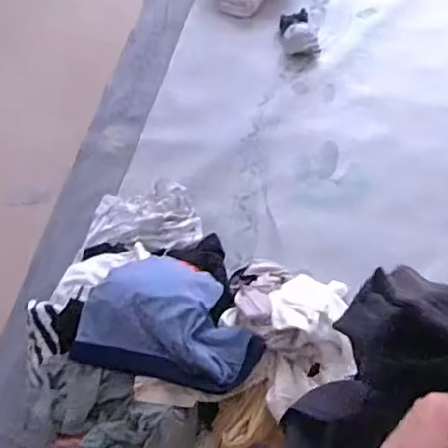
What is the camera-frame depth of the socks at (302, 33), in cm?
128.1
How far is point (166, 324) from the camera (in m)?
0.807
